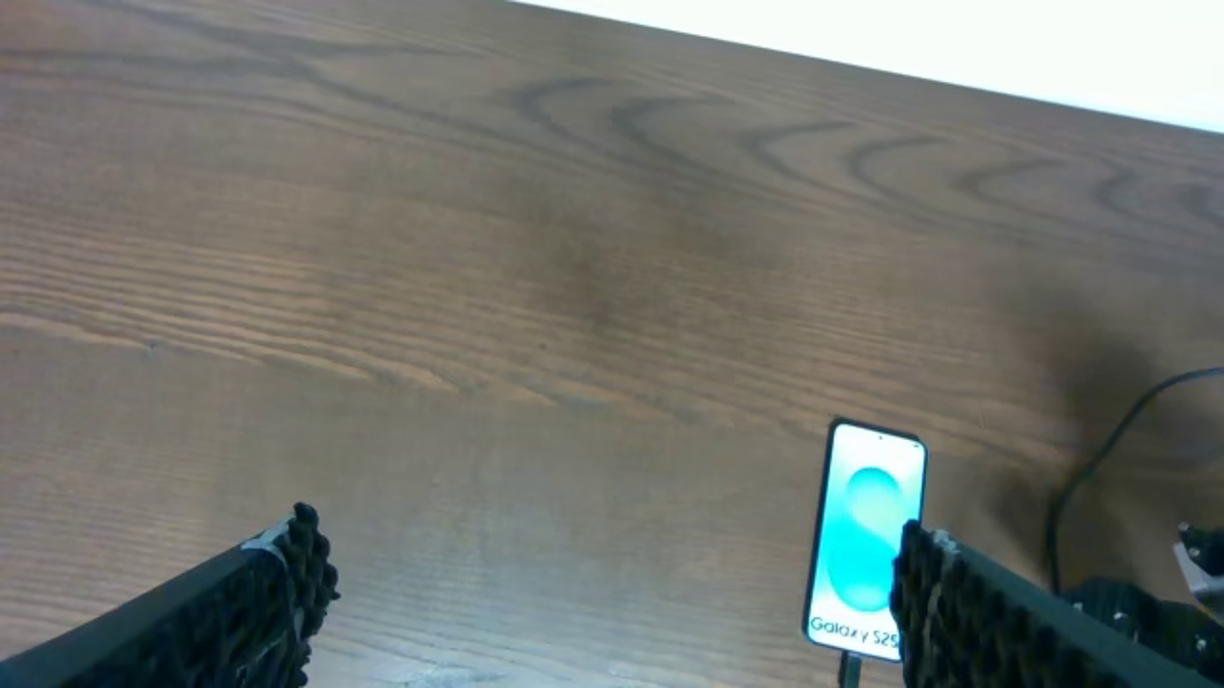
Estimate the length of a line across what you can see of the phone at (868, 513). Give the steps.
True size: about 15.8 cm
Edges: (851, 651), (880, 429)
Size in pixels = sqrt((880 - 851)^2 + (651 - 429)^2) = 224 px
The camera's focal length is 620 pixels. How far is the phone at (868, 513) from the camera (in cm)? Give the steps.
Distance from the camera = focal length * true size / size in pixels = 620 * 15.8 / 224 = 43.7 cm
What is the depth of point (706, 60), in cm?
55.5
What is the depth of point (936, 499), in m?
0.47
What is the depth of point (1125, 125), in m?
0.59
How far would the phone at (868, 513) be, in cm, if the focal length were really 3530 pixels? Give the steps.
Distance from the camera = focal length * true size / size in pixels = 3530 * 15.8 / 224 = 249.0 cm
